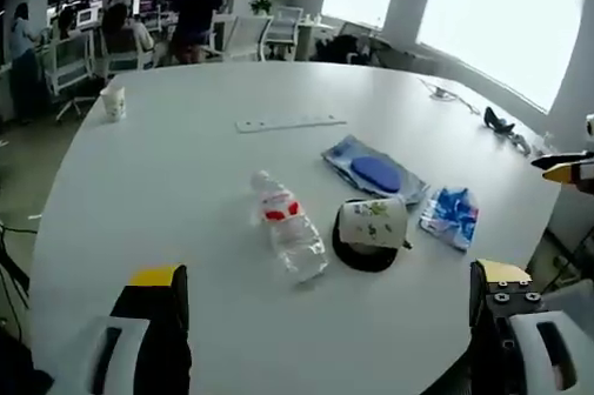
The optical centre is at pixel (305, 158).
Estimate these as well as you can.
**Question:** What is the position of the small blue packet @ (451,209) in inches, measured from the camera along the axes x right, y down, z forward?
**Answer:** (9.7, 3.6, 16.6)

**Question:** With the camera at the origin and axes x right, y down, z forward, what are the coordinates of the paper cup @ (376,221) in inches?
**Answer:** (2.8, 3.0, 12.0)

